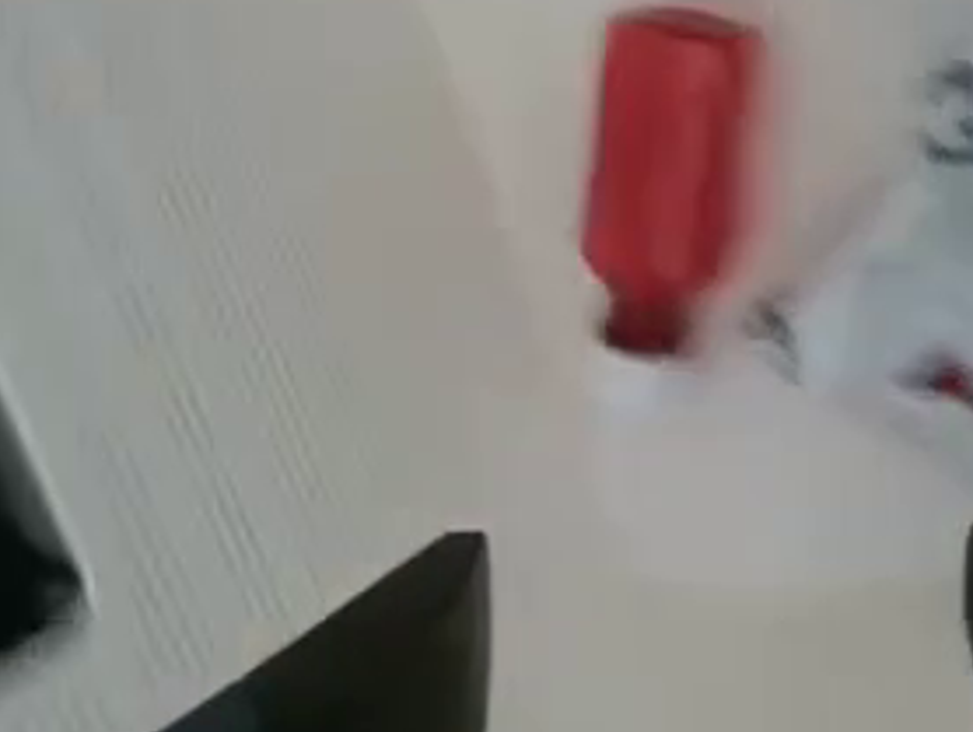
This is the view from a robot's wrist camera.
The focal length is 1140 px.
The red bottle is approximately 1.7 inches in width.
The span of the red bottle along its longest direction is 4.1 inches.
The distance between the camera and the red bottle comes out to 11.4 inches.
